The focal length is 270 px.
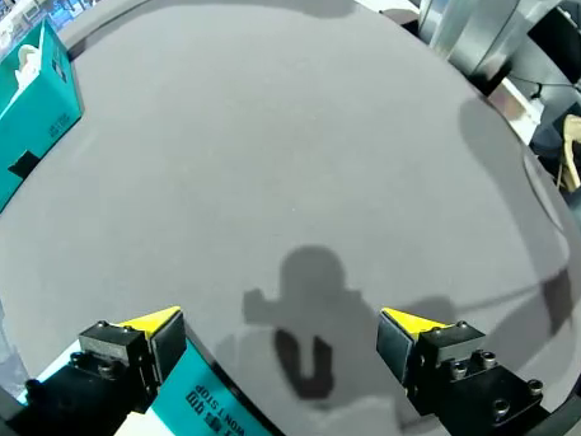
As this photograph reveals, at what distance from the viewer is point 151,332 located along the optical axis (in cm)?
7.9

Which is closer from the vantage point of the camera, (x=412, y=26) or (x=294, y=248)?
(x=294, y=248)

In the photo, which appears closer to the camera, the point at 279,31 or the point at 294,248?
the point at 294,248

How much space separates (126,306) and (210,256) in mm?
135

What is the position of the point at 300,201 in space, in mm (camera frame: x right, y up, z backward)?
(12, 20, -317)

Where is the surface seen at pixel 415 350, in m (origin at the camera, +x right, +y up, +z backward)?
(0.042, -0.045, -0.076)

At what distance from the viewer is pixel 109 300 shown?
0.282 metres

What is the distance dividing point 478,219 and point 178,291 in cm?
40.3

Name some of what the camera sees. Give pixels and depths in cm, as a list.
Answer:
- tabletop (279, 141): 33.9 cm

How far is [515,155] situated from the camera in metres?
0.339

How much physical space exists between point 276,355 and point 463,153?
1.239 ft

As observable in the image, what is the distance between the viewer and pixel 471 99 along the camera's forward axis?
1.203 feet

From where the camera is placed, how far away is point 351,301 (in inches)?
11.27

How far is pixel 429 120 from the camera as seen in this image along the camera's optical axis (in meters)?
0.351

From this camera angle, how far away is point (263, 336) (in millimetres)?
276

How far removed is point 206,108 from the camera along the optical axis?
35.5cm

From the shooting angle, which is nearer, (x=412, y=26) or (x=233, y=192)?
(x=233, y=192)

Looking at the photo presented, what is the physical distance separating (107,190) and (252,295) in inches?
10.16
